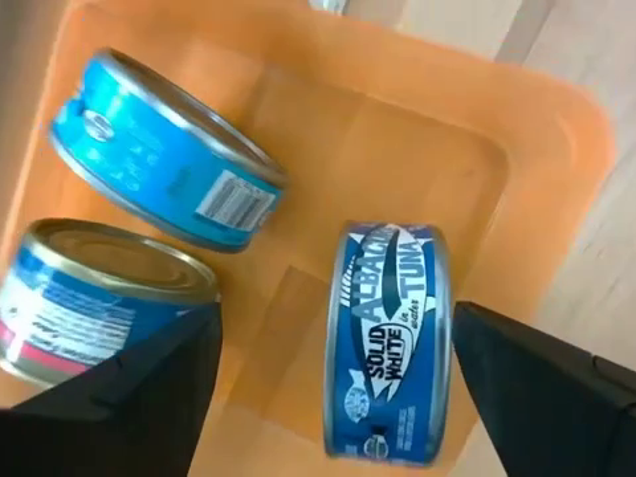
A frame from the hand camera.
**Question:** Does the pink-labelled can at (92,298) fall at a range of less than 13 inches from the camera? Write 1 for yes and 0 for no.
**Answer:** 1

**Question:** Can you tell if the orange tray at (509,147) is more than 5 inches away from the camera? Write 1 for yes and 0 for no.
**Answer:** 1

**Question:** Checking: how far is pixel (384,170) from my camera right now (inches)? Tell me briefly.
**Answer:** The photo places pixel (384,170) at a depth of 7.7 inches.

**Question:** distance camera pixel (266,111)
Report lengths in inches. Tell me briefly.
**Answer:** In camera coordinates, pixel (266,111) has a depth of 8.0 inches.

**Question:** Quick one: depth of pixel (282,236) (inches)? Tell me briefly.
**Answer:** Pixel (282,236) has a depth from the camera of 8.1 inches.

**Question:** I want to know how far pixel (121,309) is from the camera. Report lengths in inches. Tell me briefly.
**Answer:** From the lens, pixel (121,309) is about 5.7 inches away.

